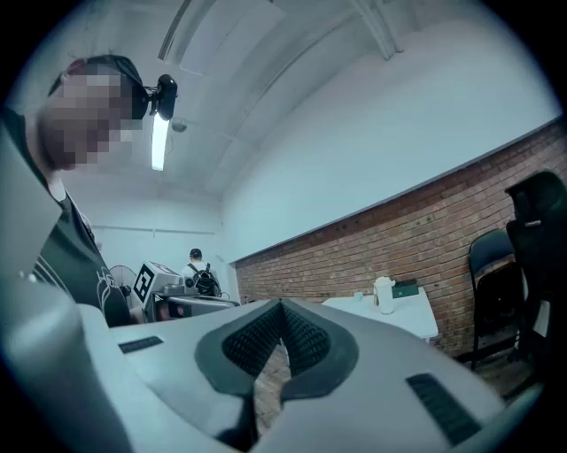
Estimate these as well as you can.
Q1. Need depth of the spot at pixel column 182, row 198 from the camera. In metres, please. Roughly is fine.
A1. 2.33

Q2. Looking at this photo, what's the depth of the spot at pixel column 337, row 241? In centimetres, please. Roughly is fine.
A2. 115

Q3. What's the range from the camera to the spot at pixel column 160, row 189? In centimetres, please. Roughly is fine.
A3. 206

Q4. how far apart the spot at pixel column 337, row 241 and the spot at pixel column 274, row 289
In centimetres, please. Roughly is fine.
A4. 109

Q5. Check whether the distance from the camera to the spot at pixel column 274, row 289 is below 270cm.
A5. Yes

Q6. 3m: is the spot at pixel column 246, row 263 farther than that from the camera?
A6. No

